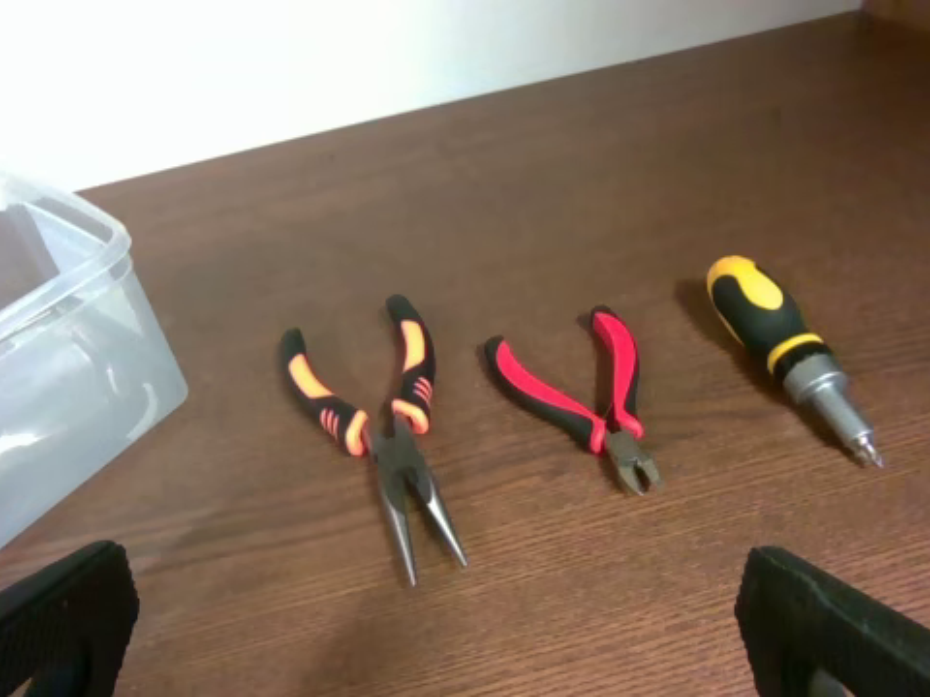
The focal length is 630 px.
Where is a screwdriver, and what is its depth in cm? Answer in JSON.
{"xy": [756, 308], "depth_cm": 28.5}
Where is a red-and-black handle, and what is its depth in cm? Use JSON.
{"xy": [343, 419], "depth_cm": 28.4}
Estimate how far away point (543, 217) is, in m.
0.415
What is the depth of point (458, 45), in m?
0.556
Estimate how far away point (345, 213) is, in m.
0.456
